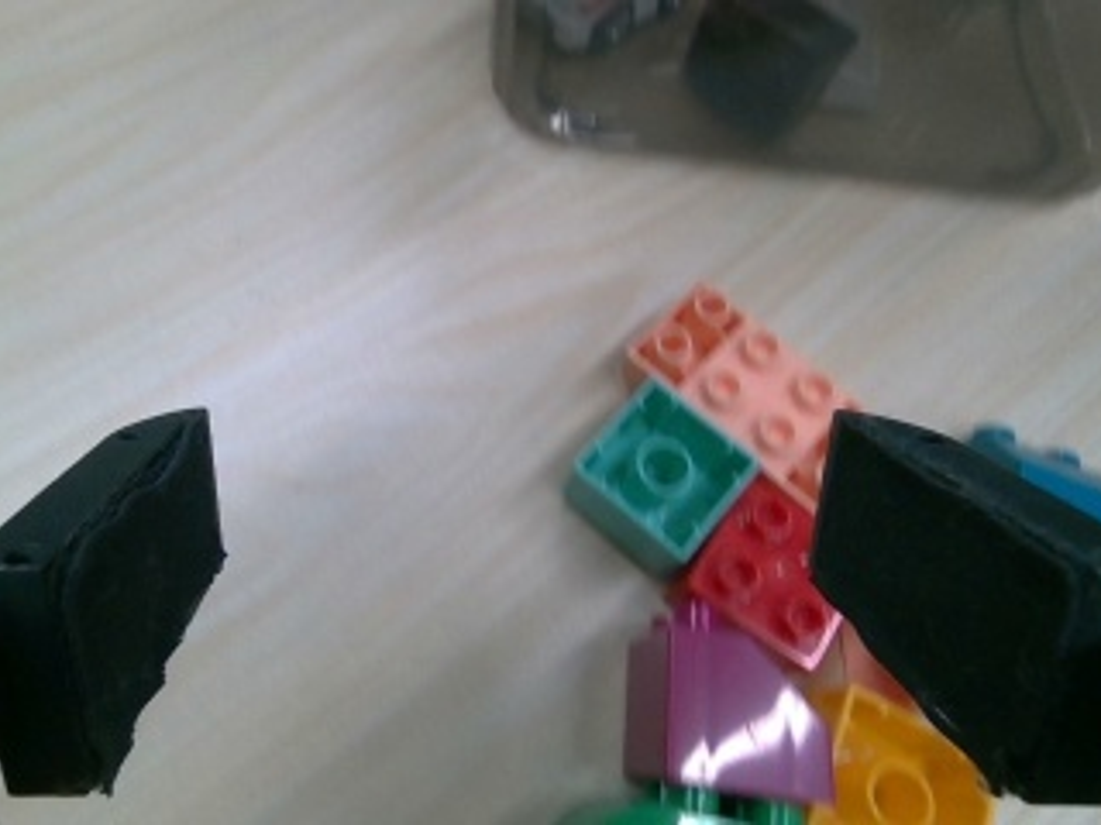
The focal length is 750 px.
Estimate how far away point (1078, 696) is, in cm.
6.2
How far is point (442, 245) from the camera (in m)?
0.221
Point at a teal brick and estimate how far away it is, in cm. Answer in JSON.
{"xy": [662, 476], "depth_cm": 17.9}
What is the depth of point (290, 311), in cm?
21.0
